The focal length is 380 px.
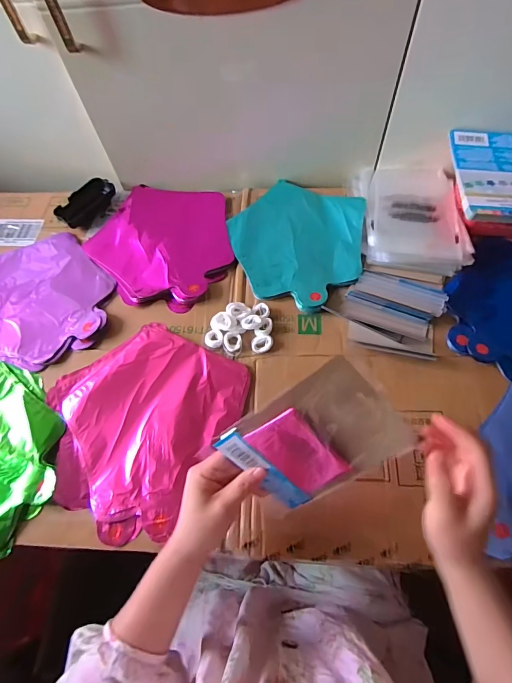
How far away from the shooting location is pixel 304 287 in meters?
0.562

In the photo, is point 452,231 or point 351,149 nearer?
point 452,231

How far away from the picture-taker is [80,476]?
1.534 feet

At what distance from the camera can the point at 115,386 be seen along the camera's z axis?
0.516 m

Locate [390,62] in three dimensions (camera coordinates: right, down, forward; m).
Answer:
(0.206, -0.427, 0.577)

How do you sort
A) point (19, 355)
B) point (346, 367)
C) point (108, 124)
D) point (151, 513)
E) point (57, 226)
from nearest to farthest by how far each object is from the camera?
point (346, 367) < point (151, 513) < point (19, 355) < point (108, 124) < point (57, 226)

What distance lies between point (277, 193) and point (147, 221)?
0.235m

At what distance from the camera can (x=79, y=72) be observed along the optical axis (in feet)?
1.737

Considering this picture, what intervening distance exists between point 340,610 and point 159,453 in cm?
29.8

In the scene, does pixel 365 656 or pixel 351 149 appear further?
pixel 351 149

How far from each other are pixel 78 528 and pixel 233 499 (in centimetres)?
22.4

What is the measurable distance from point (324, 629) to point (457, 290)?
467 millimetres

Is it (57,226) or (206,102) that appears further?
(57,226)

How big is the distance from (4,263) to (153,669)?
0.618 meters

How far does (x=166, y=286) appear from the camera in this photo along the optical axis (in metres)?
0.582

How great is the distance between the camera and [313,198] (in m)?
0.660

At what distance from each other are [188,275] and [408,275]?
334 mm

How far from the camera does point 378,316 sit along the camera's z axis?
543 millimetres

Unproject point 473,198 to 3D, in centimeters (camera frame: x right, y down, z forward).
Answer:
(30.0, -19.8, 52.0)

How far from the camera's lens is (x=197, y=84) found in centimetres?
57.8

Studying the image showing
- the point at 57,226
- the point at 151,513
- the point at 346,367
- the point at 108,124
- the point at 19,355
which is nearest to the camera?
the point at 346,367

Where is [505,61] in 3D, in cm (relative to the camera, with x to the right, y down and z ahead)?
(36.6, -41.0, 55.3)

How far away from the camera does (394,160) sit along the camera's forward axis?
66.0 centimetres
